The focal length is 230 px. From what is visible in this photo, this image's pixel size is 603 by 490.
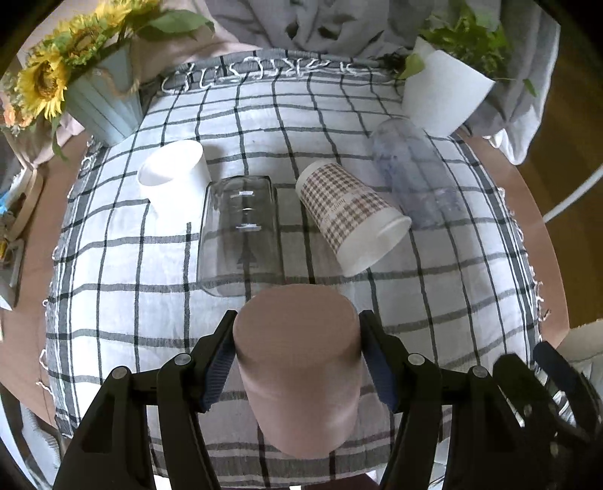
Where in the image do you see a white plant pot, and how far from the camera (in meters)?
(445, 94), 0.226 meters

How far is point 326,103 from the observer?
0.309m

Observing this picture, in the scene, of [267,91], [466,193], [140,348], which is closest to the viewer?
[140,348]

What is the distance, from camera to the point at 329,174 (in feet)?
0.610

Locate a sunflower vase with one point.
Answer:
[102,105]

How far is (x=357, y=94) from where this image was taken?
0.331m

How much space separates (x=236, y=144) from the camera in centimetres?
26.4

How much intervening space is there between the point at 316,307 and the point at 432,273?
176 millimetres

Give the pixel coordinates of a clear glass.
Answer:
(239, 230)

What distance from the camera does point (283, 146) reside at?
0.265 metres

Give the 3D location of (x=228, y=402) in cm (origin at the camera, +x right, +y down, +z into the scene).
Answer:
(-6.1, 12.6, 16.4)

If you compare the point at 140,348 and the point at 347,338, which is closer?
the point at 347,338

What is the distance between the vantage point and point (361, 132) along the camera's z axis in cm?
28.6

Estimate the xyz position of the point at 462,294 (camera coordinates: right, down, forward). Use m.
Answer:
(0.183, 0.043, 0.210)

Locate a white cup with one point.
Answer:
[173,177]

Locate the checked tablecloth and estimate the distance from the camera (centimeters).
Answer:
(452, 286), 21.2 centimeters

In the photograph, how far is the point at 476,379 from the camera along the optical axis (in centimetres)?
5.5

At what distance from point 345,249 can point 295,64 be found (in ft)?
1.260

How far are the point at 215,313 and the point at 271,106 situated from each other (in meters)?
0.299

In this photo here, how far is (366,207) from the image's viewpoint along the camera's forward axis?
16.3cm

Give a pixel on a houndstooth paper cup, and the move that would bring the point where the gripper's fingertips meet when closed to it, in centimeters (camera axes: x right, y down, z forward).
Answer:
(347, 215), offset (3.6, -6.5, 3.7)

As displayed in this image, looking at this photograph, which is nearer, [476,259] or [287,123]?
[476,259]

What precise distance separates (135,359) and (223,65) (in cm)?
47.2
